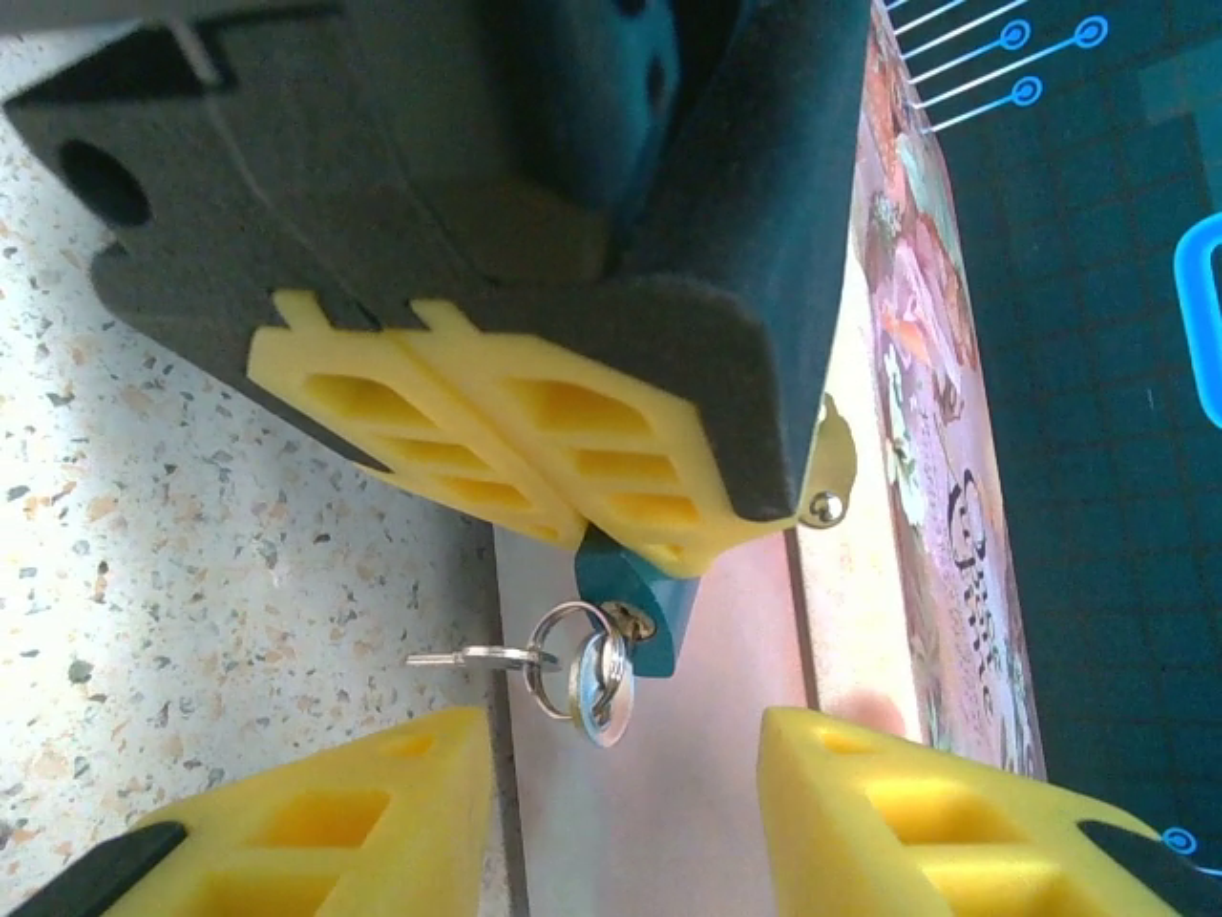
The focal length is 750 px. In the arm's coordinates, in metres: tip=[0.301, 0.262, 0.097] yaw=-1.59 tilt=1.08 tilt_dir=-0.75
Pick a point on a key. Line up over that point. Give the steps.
Key: pixel (604, 692)
Going straight down, the gripper lands at: (284, 716)
Error right in the picture ≈ -0.003 m
Error up in the picture ≈ 0.006 m
Picture right, in the arm's axes = (cos(yaw), sin(yaw)) = (cos(-1.59), sin(-1.59)) = (-0.019, -1.000)
Picture up, in the arm's axes = (-sin(yaw), cos(yaw)) = (1.000, -0.019)
Move = error right × picture right + error up × picture up = -0.003 × (-0.019, -1.000) + 0.006 × (1.000, -0.019) = (0.006, 0.003) m
Target = tip + move = (0.301, 0.262) + (0.006, 0.003) = (0.307, 0.265) m
Distance to move = √(0.006² + 0.003²) = 0.007 m
Lined up before moving (within 0.02 m)? 0.007 < 0.02, so yes
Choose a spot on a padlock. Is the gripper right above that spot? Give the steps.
Padlock: pixel (631, 583)
Going straight down, the gripper lands at: (284, 716)
Error right in the picture ≈ -0.002 m
Error up in the picture ≈ 0.020 m
Picture right, in the arm's axes = (cos(yaw), sin(yaw)) = (cos(-1.59), sin(-1.59)) = (-0.019, -1.000)
Picture up, in the arm's axes = (-sin(yaw), cos(yaw)) = (1.000, -0.019)
Move = error right × picture right + error up × picture up = -0.002 × (-0.019, -1.000) + 0.020 × (1.000, -0.019) = (0.020, 0.002) m
Target = tip + move = (0.301, 0.262) + (0.020, 0.002) = (0.321, 0.264) m
Distance to move = √(0.020² + 0.002²) = 0.02010 m
Lined up (within 0.02 m)? 0.02010 ≥ 0.02, so no
